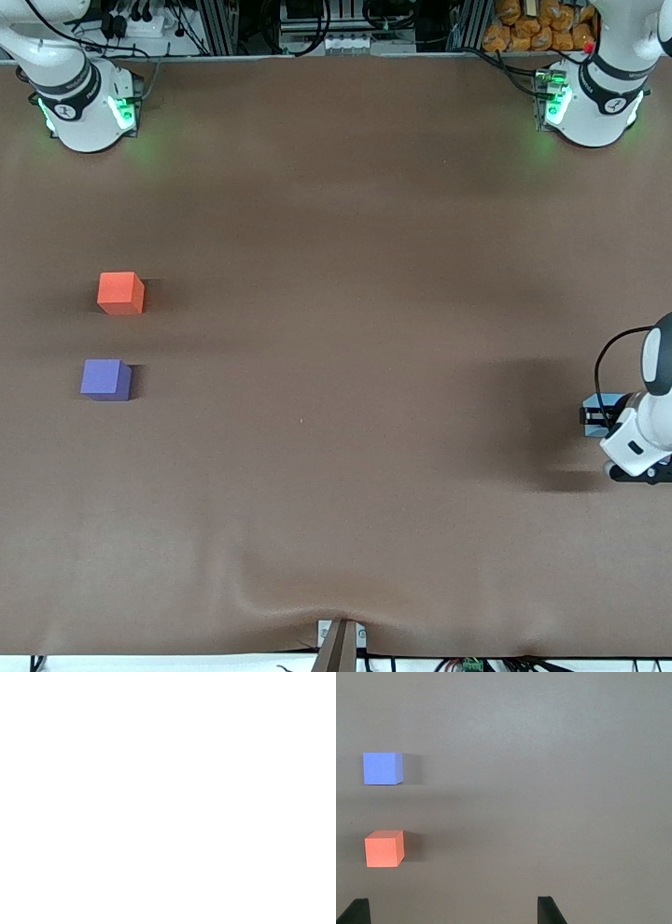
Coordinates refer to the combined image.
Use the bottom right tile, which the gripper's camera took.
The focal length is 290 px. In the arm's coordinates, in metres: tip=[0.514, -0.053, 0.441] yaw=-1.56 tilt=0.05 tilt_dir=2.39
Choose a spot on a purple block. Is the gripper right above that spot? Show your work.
Purple block: pixel (382, 767)
Spot straight below the gripper: (472, 795)
Error right in the image: about -0.166 m
Error up in the image: about 0.063 m
Image right, in the arm's axes = (cos(yaw), sin(yaw)) = (cos(-1.56), sin(-1.56)) = (0.011, -1.000)
Image up, in the arm's axes = (-sin(yaw), cos(yaw)) = (1.000, 0.011)
Move = error right * image right + error up * image up = -0.166 * (0.011, -1.000) + 0.063 * (1.000, 0.011) = (0.061, 0.167) m
Goal = tip + move = (0.514, -0.053) + (0.061, 0.167) = (0.575, 0.114) m
Distance to move = sqrt(0.061^2 + 0.167^2) = 0.178 m
Lined up (within 0.02 m)? 0.178 >= 0.02, so no
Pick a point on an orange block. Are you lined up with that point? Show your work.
Orange block: pixel (384, 848)
Spot straight below the gripper: (472, 795)
Error right in the image: about -0.175 m
Error up in the image: about -0.095 m
Image right, in the arm's axes = (cos(yaw), sin(yaw)) = (cos(-1.56), sin(-1.56)) = (0.011, -1.000)
Image up, in the arm's axes = (-sin(yaw), cos(yaw)) = (1.000, 0.011)
Move = error right * image right + error up * image up = -0.175 * (0.011, -1.000) + (-0.095) * (1.000, 0.011) = (-0.097, 0.174) m
Goal = tip + move = (0.514, -0.053) + (-0.097, 0.174) = (0.417, 0.121) m
Distance to move = sqrt((-0.097)^2 + 0.174^2) = 0.199 m
Lined up (within 0.02 m)? 0.199 >= 0.02, so no
